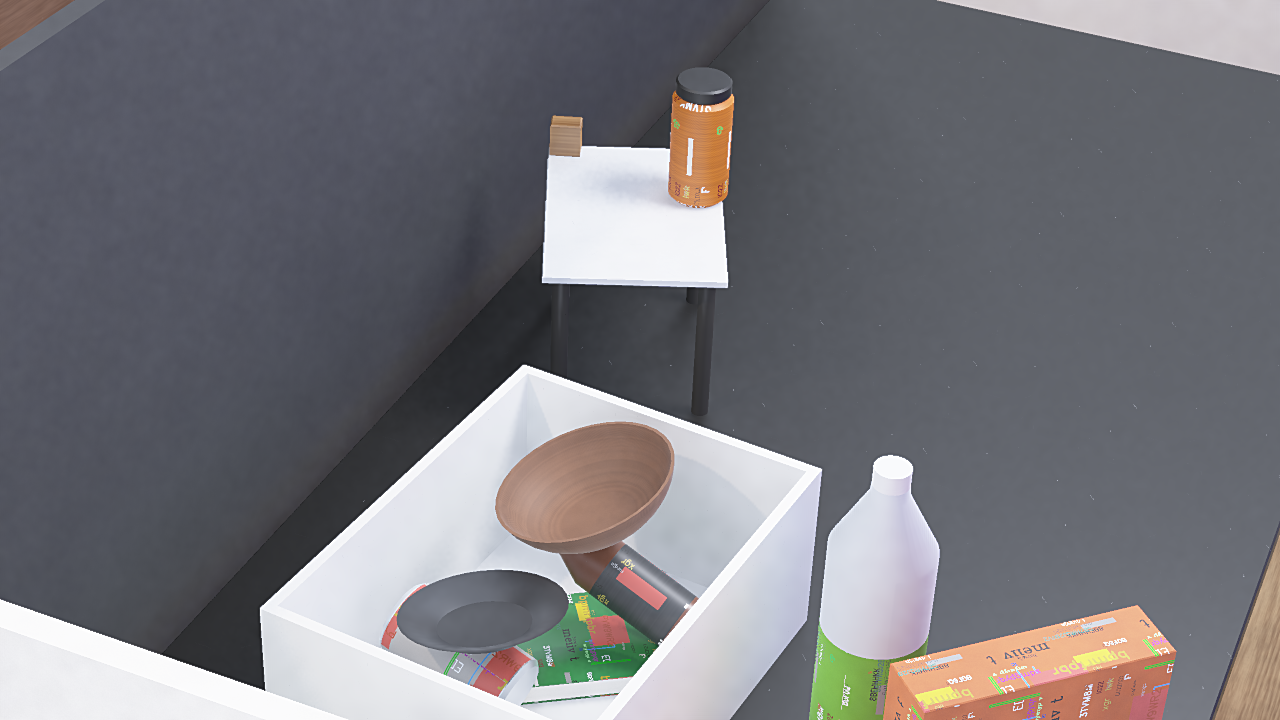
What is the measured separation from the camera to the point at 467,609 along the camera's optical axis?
196.1 centimetres

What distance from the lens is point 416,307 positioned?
8.162 feet

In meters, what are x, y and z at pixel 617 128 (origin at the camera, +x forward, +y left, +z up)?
(2.904, 0.027, 0.282)

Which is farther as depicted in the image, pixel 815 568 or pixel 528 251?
pixel 528 251

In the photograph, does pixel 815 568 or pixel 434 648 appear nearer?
pixel 434 648

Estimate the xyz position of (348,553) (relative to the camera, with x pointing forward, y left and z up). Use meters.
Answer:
(1.958, 0.239, -0.159)

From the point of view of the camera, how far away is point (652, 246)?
92.23 inches

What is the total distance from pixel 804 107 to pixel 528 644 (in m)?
1.09

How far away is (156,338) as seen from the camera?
2009mm

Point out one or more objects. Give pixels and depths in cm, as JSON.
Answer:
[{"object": "jar", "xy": [700, 137], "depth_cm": 235.4}, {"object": "bowl", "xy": [587, 487], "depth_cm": 208.3}]

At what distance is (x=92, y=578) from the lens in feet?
6.61

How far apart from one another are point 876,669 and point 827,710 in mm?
70

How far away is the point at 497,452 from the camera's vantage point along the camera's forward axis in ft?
7.06

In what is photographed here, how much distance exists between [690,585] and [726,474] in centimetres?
13.6

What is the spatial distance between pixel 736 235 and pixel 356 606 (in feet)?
2.80

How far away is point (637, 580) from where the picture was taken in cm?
204.1

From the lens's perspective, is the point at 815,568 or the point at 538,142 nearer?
the point at 815,568

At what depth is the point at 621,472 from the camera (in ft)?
6.82
